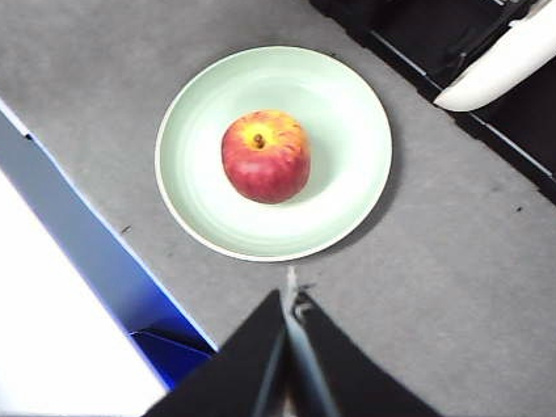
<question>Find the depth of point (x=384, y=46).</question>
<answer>Around 20.6in</answer>
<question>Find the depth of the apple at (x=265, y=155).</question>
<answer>Around 17.6in</answer>
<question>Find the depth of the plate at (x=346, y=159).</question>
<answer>Around 20.0in</answer>
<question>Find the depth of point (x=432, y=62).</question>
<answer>Around 20.9in</answer>
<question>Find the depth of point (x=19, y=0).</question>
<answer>Around 23.7in</answer>
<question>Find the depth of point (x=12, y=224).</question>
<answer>Around 20.4in</answer>
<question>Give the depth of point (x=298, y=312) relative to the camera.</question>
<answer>Around 4.6in</answer>
